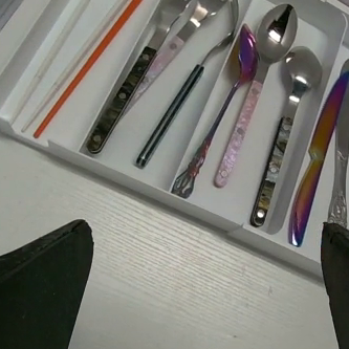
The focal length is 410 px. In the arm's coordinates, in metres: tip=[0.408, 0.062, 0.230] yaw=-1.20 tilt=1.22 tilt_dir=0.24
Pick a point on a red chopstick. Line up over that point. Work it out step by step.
Red chopstick: pixel (91, 60)
Spot straight below the gripper: (131, 278)
Error right in the picture ≈ -0.051 m
Error up in the picture ≈ 0.196 m
Picture right, in the arm's axes = (cos(yaw), sin(yaw)) = (cos(-1.20), sin(-1.20)) = (0.362, -0.932)
Picture up, in the arm's axes = (-sin(yaw), cos(yaw)) = (0.932, 0.362)
Move = error right × picture right + error up × picture up = -0.051 × (0.362, -0.932) + 0.196 × (0.932, 0.362) = (0.164, 0.118) m
New position = tip + move = (0.408, 0.062) + (0.164, 0.118) = (0.572, 0.180) m
Distance to move = √(0.164² + 0.118²) = 0.202 m
Lined up to begin with (within 0.02 m)? 0.202 ≥ 0.02, so no
